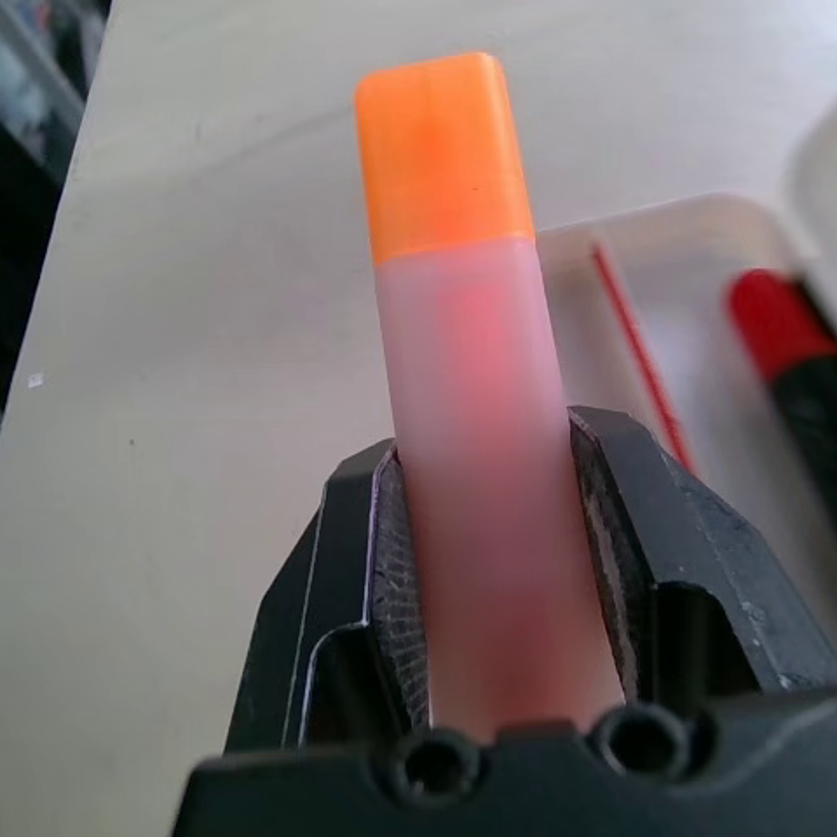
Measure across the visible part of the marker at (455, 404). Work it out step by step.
Real size ≈ 2.3 cm
Edge pixels: (393, 416), (561, 384)
Size in pixels = √((561 − 393)² + (416 − 384)²) = 171 px
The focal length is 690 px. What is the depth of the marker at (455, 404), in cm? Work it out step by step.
Depth = focal length × real size ÷ size in pixels = 690 × 2.3 ÷ 171 = 9.3 cm
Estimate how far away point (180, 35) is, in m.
0.277
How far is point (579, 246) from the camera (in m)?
0.189
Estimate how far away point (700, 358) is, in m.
0.173
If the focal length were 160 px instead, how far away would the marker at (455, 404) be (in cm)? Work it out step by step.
Depth = focal length × real size ÷ size in pixels = 160 × 2.3 ÷ 171 = 2.2 cm
